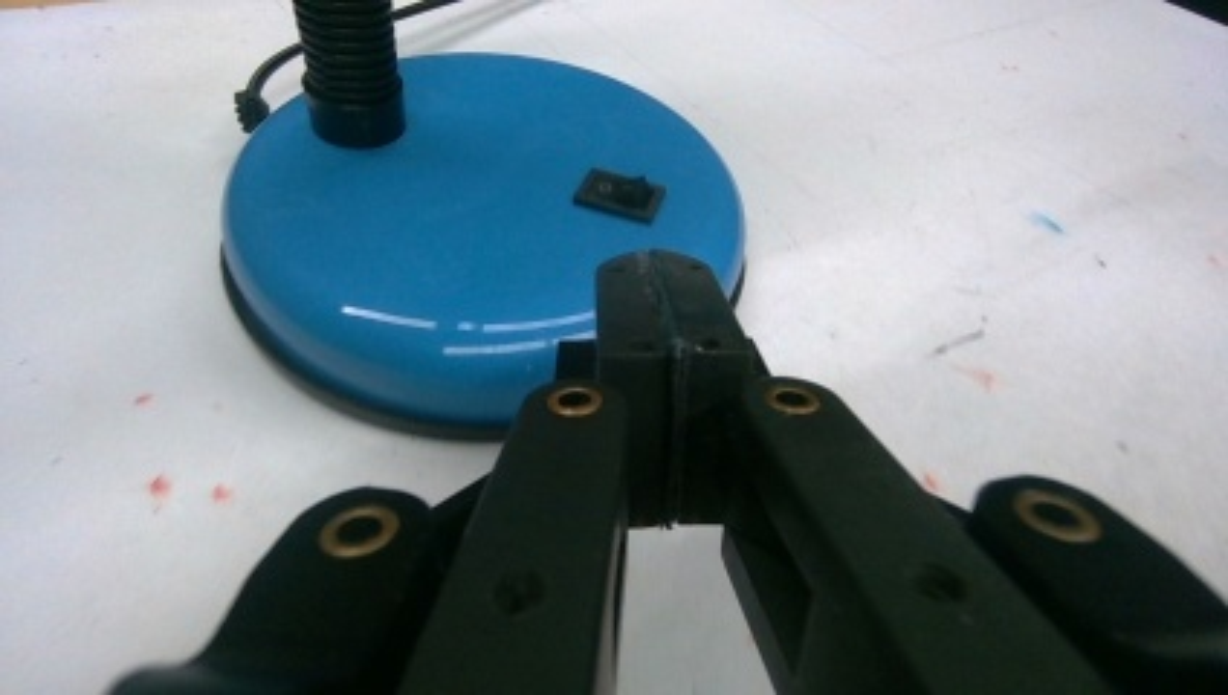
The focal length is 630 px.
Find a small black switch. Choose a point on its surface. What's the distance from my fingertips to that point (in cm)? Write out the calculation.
Where the fingertips would meet: pixel (642, 320), depth ~ 10.8 cm
Small black switch: pixel (615, 195), depth ~ 16.4 cm
Ahead = object depth - fingertip depth = 16.4 - 10.8 = 5.6 cm
Right of the fingertips ~ -0.4 cm
Down from the fingertips ~ -3.5 cm
Total distance = sqrt(ahead**2 + right**2 + down**2) = sqrt(5.6**2 + (-0.4)**2 + (-3.5)**2) = 6.6 cm
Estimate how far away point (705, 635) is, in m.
0.121
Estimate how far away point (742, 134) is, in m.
0.242
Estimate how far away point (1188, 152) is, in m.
0.279
